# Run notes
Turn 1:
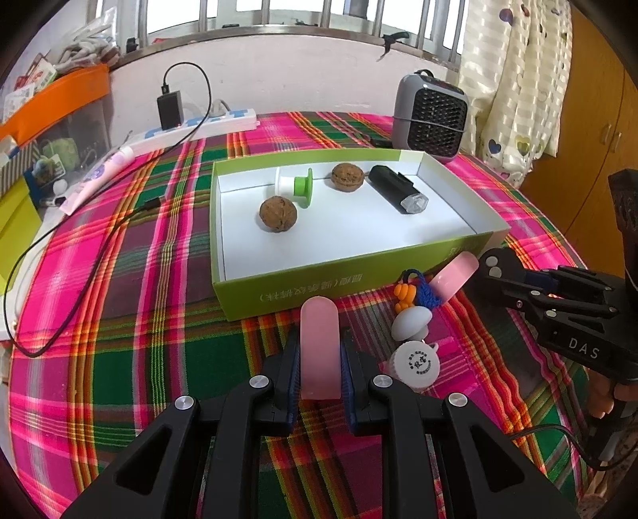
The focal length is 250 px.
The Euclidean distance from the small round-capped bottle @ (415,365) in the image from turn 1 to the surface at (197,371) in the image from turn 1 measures 114 millimetres.
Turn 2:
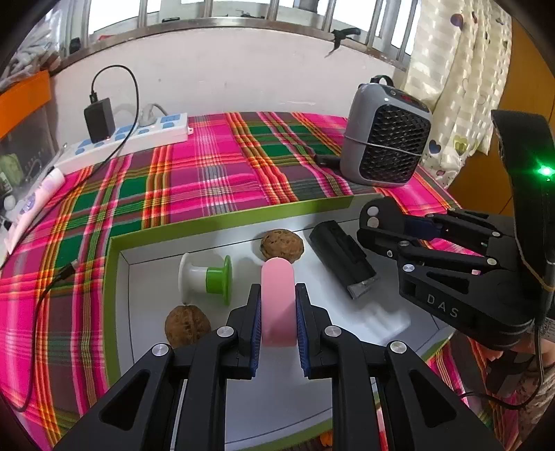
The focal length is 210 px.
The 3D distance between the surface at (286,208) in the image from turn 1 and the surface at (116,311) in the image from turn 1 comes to 147 millimetres.
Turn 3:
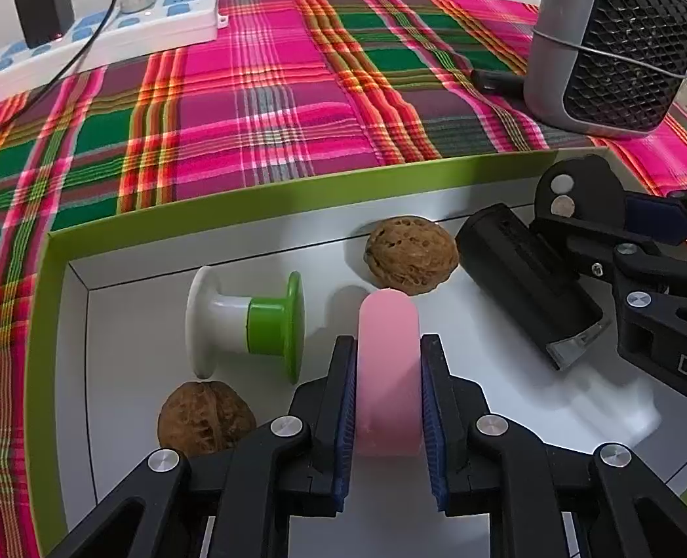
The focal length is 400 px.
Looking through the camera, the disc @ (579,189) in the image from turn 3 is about 140 millimetres away.
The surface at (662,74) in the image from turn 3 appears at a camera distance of 162 millimetres.
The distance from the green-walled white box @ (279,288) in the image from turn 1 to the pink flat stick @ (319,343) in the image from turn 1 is 37 millimetres.
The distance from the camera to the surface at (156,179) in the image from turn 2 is 213 millimetres.
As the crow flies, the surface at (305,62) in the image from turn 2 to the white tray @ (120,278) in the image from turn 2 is 531 millimetres.
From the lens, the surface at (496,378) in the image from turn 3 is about 129 millimetres away.
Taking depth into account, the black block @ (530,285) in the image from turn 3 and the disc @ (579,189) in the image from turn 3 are 50 millimetres apart.
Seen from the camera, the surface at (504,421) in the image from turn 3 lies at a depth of 77 millimetres.
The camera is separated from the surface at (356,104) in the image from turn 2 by 189 millimetres.
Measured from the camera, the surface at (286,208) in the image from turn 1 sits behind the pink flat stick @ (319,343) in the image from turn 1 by 71 millimetres.
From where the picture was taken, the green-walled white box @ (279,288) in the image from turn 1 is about 123 millimetres away.
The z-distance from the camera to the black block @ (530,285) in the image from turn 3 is 130 millimetres.
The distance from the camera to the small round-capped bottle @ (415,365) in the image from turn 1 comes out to 108 millimetres.
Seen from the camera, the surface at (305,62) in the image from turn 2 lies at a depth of 373 millimetres.
